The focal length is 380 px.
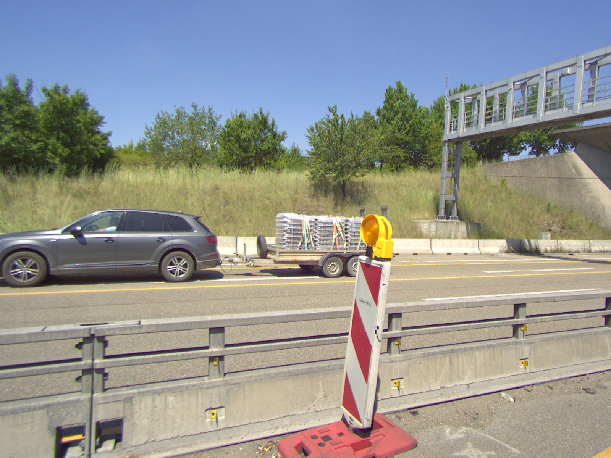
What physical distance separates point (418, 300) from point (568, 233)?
2882cm

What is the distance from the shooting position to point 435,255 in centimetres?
1772

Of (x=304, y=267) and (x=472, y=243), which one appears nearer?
(x=304, y=267)

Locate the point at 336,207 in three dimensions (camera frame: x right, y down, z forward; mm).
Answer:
(1989, -1323, 24105)

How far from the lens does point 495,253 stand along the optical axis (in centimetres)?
2017

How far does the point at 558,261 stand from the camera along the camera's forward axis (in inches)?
667

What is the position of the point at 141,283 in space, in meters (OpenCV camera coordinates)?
(-3.66, 1.18, 8.64)

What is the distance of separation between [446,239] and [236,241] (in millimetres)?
14734

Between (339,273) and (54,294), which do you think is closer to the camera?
(54,294)

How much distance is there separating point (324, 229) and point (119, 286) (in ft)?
18.3

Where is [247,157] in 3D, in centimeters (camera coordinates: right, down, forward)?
(-401, -480, 2642)

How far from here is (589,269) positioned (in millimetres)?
13686

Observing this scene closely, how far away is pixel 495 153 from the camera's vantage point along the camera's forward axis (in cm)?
4006

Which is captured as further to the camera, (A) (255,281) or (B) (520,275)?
(B) (520,275)

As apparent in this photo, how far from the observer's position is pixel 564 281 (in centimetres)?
1045

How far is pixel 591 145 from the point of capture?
109ft

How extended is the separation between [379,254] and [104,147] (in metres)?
40.6

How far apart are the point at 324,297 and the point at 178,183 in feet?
54.1

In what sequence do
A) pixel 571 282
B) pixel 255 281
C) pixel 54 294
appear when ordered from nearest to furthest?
pixel 54 294
pixel 255 281
pixel 571 282

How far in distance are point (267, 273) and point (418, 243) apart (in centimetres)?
1196

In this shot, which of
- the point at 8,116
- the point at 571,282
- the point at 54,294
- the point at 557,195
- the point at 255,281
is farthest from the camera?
the point at 557,195

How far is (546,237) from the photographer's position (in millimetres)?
23939

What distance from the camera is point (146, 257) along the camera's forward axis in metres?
9.07
